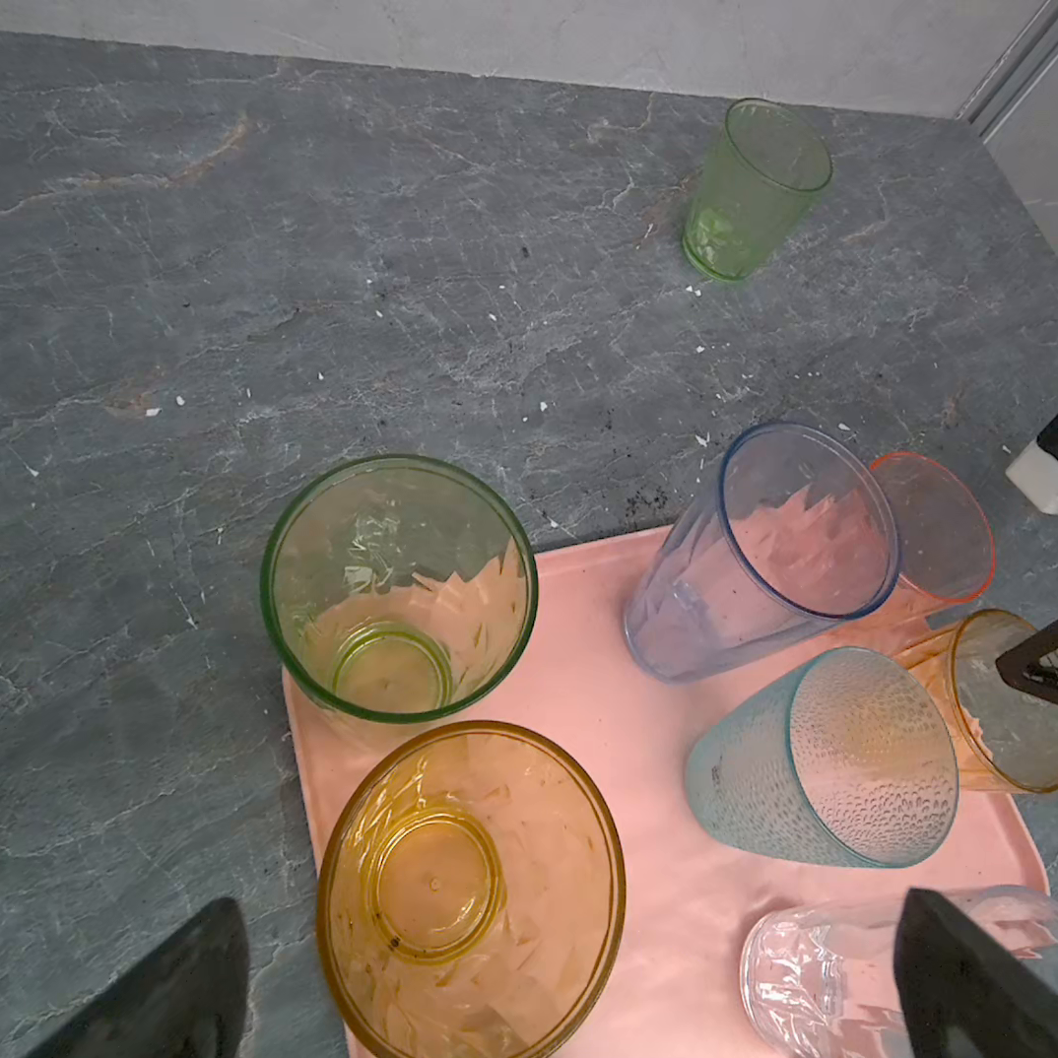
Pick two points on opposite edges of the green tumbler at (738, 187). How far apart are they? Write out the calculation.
Actual size ≈ 7.5 cm
Edges: (702, 170), (801, 217)
Size in pixels = √((801 − 702)² + (217 − 170)²) = 110 px
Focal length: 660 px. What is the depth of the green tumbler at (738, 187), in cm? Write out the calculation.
Depth = focal length × actual size / size in pixels = 660 × 7.5 / 110 = 45.0 cm
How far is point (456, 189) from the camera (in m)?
0.47
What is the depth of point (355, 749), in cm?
30.9
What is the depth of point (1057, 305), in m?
0.65
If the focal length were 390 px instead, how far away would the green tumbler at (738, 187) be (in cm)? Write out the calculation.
Depth = focal length × actual size / size in pixels = 390 × 7.5 / 110 = 26.6 cm
